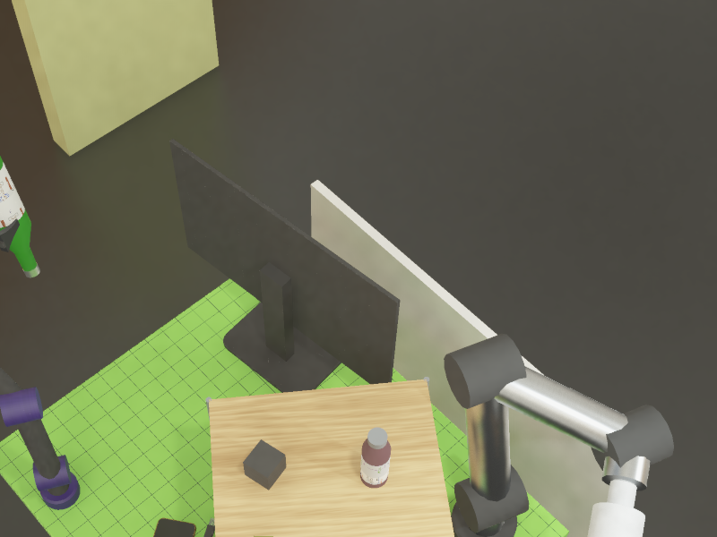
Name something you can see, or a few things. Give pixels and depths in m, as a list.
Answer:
- block (264, 464): 1.732 m
- monitor (285, 286): 2.009 m

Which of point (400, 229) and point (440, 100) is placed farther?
point (440, 100)

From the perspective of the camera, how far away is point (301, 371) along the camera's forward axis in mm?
2206

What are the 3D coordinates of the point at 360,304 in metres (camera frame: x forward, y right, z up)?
(1.891, 0.004, -0.062)

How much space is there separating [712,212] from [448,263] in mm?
894

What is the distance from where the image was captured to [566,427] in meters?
1.742

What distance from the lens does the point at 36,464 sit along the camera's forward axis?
191.7 cm

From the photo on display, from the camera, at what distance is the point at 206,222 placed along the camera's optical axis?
2.106 metres

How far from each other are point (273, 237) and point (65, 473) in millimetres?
558

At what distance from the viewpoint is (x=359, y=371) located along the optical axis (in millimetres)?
2075

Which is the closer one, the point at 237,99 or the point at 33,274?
the point at 33,274

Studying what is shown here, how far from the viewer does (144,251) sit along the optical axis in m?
3.438

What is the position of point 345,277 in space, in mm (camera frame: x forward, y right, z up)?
(1863, -22, -14)

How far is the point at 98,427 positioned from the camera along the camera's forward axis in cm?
213.6

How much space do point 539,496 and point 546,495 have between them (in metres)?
0.029

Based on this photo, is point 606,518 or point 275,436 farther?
point 275,436

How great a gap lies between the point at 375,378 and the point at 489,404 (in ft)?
1.132

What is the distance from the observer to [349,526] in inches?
68.03
